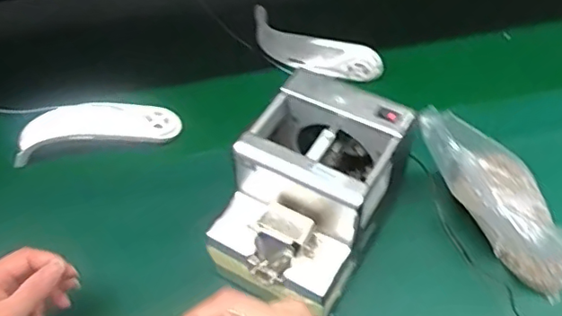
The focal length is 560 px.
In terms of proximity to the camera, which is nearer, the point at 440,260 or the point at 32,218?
the point at 440,260

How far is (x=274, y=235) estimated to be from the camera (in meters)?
0.488

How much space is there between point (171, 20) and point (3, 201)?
42.37 inches

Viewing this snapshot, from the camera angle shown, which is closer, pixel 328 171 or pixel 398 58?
pixel 328 171

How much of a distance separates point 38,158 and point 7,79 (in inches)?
50.73

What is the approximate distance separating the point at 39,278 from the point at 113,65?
1363mm

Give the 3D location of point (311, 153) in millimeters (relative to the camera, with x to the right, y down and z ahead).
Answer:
(27, -4, 501)

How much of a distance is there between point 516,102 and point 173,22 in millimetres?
1157

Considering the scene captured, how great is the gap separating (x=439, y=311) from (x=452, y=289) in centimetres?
2.6

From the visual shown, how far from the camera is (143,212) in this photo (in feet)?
2.072

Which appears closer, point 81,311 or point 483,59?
point 81,311

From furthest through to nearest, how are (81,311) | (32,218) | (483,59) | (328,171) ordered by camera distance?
(483,59), (32,218), (81,311), (328,171)

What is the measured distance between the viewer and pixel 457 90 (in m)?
0.725

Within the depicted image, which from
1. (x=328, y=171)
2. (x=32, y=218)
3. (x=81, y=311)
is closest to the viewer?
(x=328, y=171)

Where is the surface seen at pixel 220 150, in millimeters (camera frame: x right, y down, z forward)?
(-73, -9, 666)

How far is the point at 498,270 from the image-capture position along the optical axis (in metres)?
0.563

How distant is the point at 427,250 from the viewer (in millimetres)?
576

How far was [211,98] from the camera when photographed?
0.743 m

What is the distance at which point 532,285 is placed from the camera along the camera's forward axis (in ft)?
1.801

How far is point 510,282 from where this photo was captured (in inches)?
21.97

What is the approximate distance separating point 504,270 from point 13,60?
1.668m

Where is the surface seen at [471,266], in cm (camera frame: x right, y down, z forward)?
(19.2, 10.9, 56.7)

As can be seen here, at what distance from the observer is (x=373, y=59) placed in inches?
28.60
